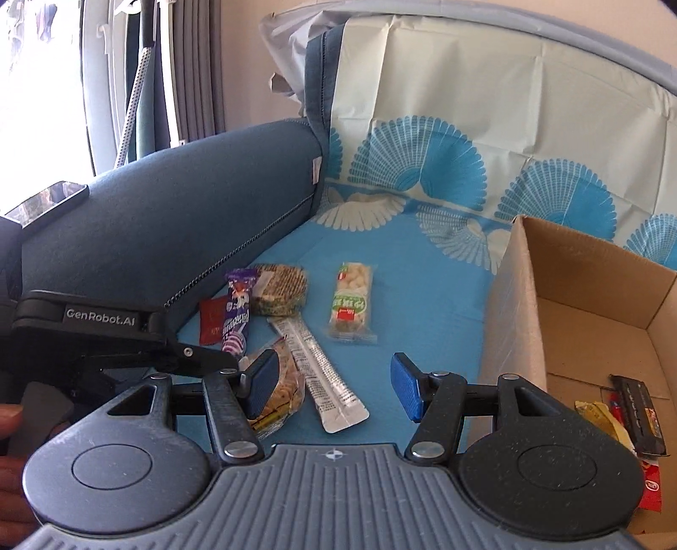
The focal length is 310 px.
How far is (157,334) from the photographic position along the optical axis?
125mm

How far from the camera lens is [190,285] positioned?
13.71 inches

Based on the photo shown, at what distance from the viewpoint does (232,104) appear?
867mm

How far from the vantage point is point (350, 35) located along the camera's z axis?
0.503 m

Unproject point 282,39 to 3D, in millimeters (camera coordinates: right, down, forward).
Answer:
(-126, -584, 585)

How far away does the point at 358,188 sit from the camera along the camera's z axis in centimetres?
60.0

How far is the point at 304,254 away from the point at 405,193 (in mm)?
234

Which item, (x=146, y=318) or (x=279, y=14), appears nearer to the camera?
(x=146, y=318)

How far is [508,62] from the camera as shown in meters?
0.414

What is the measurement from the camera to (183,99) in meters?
0.725

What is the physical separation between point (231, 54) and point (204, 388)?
105.8cm

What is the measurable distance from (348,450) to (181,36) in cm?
101.6

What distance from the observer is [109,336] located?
0.112m

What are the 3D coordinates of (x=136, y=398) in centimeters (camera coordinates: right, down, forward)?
(-5.6, 3.3, 7.3)

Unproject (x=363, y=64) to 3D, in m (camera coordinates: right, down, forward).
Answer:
(0.057, -0.436, 0.517)

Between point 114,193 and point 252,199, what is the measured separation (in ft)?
0.651

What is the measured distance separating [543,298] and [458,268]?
0.140m

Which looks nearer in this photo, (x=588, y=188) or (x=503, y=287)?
(x=503, y=287)

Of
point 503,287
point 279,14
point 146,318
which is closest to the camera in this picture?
point 146,318

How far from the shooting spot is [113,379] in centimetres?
18.3

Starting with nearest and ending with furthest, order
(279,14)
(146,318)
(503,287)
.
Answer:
(146,318)
(503,287)
(279,14)

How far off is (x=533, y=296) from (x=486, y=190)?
15.60 inches
